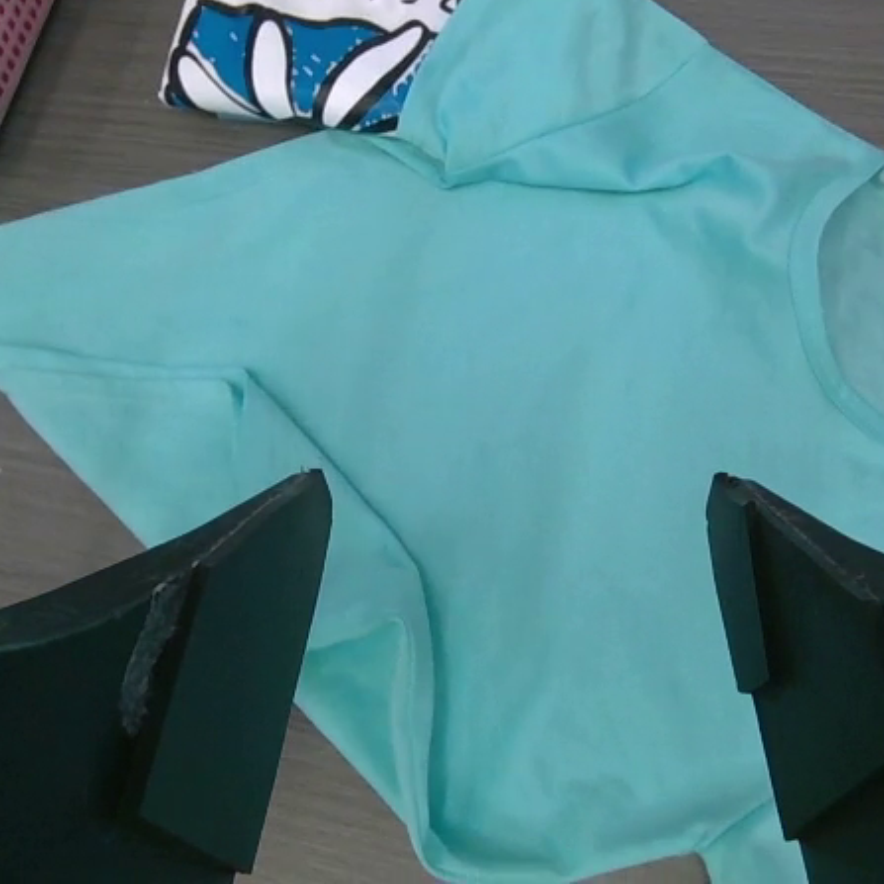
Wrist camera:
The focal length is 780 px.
finger-to-cloth seen at (313, 28) gap (meters) = 0.422
